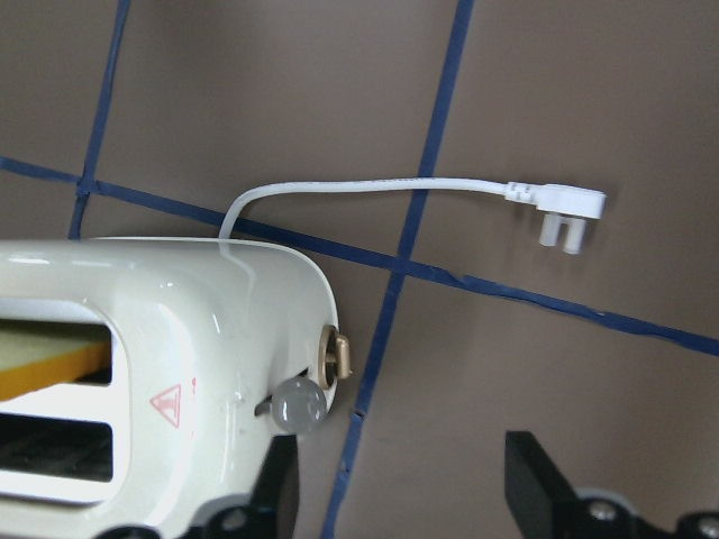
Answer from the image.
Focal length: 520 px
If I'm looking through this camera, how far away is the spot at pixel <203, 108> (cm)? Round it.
Roughly 37cm from the viewpoint.

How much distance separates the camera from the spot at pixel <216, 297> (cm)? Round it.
21cm.

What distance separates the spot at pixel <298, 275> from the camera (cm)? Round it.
The camera is 32cm from the spot at pixel <298, 275>.

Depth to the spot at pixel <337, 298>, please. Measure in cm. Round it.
It's roughly 37cm from the lens.

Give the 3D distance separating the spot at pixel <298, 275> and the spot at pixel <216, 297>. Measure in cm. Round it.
Estimated: 11cm.

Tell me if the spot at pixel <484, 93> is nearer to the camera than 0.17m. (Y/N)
N

